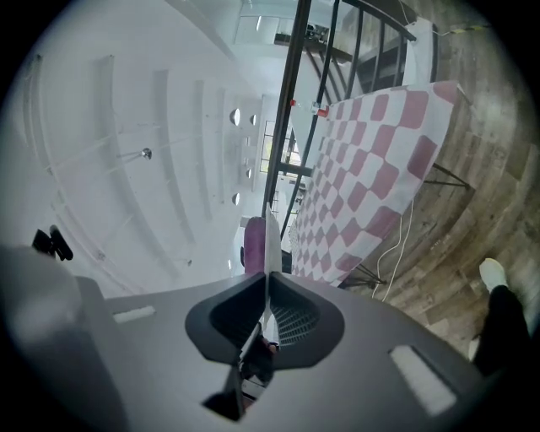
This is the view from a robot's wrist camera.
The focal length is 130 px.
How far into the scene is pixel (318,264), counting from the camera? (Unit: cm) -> approx. 55.0 cm
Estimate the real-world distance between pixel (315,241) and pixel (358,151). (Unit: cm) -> approx. 46.1 cm
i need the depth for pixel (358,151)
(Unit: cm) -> approx. 35.9 cm
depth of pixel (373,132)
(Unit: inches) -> approx. 11.0 in
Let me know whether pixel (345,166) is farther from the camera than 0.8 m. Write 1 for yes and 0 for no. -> 0
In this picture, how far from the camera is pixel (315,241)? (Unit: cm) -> approx. 64.0 cm
